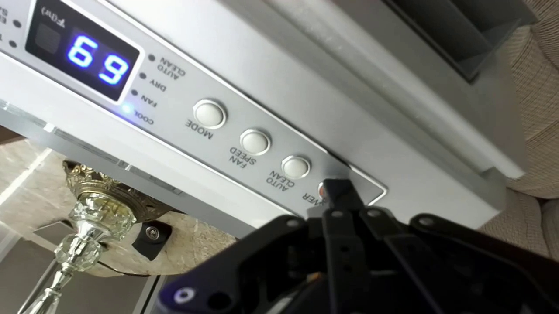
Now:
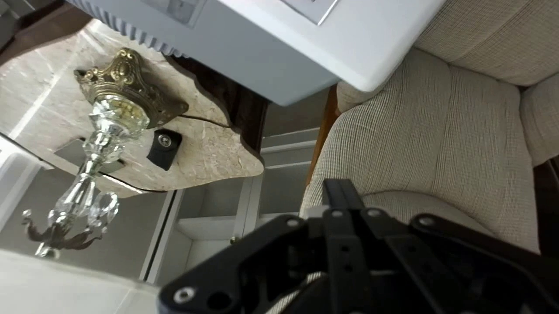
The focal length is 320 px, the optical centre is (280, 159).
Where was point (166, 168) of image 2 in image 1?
[151, 258]
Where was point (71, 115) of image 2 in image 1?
[56, 199]
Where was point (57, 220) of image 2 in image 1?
out of view
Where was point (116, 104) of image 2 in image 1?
[102, 203]
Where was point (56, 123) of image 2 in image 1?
[39, 205]
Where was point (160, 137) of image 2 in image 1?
[147, 229]
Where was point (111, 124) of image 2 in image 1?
[91, 226]
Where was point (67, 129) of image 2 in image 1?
[49, 211]
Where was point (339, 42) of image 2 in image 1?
hidden
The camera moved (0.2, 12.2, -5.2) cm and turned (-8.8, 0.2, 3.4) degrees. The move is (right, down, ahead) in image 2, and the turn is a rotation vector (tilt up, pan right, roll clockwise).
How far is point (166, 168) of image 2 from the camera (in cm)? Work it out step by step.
Match in image 1: (151, 258)
Lens distortion: small
With the camera's turn undone = (151, 258) rotated by (8.8, -0.2, -3.4) degrees = (159, 213)
Disparity in y = 213 − 168 = 45 px
Pixels from centre = 213 − 159 = 54 px
Depth = (focal length × move down − pixels from centre × move ahead) / disparity = (320 × 12.2 − 54 × (-5.2)) / 45 = (3904 − (-280.8)) / 45 = 4184.8 / 45 = 93.0 cm
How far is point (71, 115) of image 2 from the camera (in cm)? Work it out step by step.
Match in image 1: (56, 199)
Lens distortion: small
With the camera's turn undone = (56, 199) rotated by (8.8, -0.2, -3.4) degrees = (58, 163)
Disparity in y = 163 − 115 = 48 px
Pixels from centre = 163 − 159 = 4 px
Depth = (focal length × move down − pixels from centre × move ahead) / disparity = (320 × 12.2 − 4 × (-5.2)) / 48 = (3904 − (-20.8)) / 48 = 3924.8 / 48 = 81.8 cm
